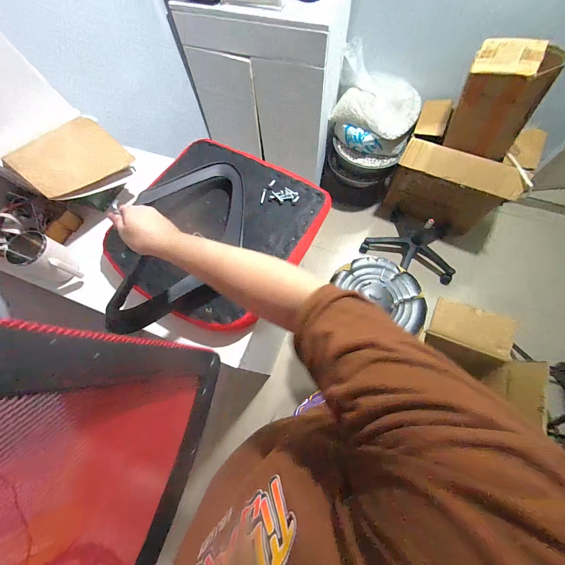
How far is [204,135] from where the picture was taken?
50.97 inches

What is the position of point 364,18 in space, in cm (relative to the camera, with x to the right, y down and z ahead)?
(33.0, -106.9, 101.5)

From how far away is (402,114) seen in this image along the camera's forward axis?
3.753ft

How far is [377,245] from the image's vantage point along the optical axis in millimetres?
1428

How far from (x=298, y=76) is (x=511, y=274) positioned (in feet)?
4.491

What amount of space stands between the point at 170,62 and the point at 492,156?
1436 millimetres

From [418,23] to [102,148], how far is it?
125.3cm

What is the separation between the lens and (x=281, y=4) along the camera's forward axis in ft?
2.806

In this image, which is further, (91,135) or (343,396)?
(91,135)

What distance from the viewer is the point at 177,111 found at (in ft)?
3.824

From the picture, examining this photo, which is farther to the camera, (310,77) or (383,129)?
(383,129)

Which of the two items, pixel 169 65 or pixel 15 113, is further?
pixel 169 65

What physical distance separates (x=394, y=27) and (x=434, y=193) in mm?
704

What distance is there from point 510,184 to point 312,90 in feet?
2.932

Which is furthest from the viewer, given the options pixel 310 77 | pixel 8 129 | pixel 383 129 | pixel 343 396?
pixel 383 129

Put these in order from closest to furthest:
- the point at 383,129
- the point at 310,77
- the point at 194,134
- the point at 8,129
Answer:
1. the point at 8,129
2. the point at 310,77
3. the point at 383,129
4. the point at 194,134

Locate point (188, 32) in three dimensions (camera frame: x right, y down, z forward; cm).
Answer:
(-36.5, -96.8, 97.3)

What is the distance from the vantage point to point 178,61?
3.462 ft

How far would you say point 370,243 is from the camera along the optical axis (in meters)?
1.438

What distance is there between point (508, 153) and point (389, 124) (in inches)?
20.01

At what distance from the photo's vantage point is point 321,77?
944 mm

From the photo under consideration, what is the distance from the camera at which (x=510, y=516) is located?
0.113 meters

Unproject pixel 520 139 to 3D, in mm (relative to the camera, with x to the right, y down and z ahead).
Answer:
(1046, -626, 1103)
